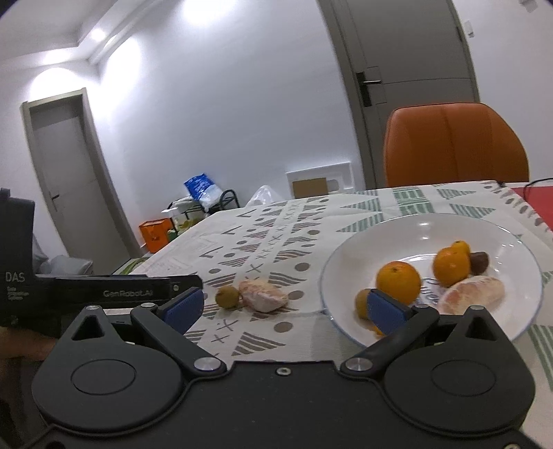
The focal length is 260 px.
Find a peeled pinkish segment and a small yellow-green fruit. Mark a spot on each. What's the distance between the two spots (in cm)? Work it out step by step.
Peeled pinkish segment: at (260, 295), depth ≈ 26.2 cm
Small yellow-green fruit: at (227, 296), depth ≈ 27.4 cm
Difference in the image plane ≈ 3.8 cm
Depth difference = 27.4 - 26.2 = 1.2 cm
Straight-line distance = sqrt(difference in the image plane^2 + depth difference^2) = sqrt(3.8^2 + 1.2^2) = 4.0 cm
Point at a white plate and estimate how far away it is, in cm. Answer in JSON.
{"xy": [413, 239], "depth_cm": 26.7}
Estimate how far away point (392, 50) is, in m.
1.214
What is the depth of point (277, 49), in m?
1.444
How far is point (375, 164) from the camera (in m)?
1.589
